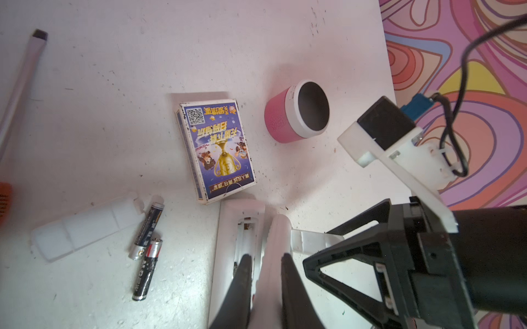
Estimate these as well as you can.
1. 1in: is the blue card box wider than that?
yep
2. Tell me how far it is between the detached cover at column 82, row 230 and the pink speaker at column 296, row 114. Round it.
Looks like 8in.
